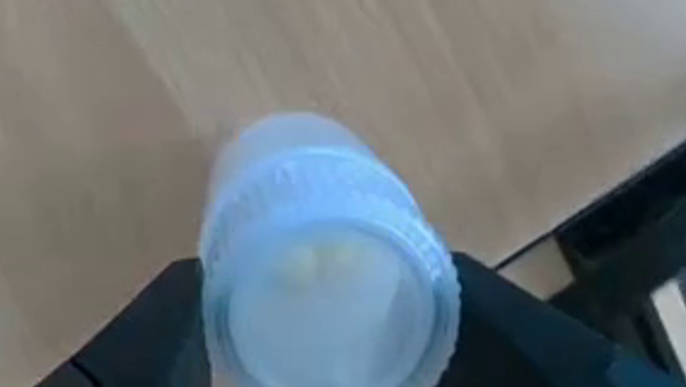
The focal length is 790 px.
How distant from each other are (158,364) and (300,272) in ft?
0.075

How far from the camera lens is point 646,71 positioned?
180 millimetres

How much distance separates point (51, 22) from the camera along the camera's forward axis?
13.9cm

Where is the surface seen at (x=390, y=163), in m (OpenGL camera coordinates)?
(0.009, 0.006, -0.165)

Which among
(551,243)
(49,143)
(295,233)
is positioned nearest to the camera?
(295,233)

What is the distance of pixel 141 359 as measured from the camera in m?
0.074

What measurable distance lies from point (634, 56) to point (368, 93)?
6.1 centimetres

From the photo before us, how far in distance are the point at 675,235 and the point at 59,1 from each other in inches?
4.81

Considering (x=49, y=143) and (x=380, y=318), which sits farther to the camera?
(x=49, y=143)

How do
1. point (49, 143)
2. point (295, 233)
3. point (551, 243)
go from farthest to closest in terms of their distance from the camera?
point (551, 243) → point (49, 143) → point (295, 233)

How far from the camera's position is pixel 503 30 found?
16.8 centimetres

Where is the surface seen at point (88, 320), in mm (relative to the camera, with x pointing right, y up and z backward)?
(-50, -25, -151)

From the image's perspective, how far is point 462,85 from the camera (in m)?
0.167

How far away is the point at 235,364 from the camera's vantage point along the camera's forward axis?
93 mm

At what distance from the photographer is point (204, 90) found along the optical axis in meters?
0.151

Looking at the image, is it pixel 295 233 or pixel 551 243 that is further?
pixel 551 243

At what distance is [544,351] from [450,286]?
16 millimetres

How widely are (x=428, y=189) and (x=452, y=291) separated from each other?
77 mm

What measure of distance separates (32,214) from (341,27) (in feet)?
0.233

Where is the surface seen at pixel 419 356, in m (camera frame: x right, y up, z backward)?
(0.009, -0.019, -0.095)

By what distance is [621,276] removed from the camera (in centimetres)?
15.0

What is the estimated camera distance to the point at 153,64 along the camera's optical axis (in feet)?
0.482

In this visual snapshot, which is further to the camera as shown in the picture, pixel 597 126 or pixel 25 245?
pixel 597 126
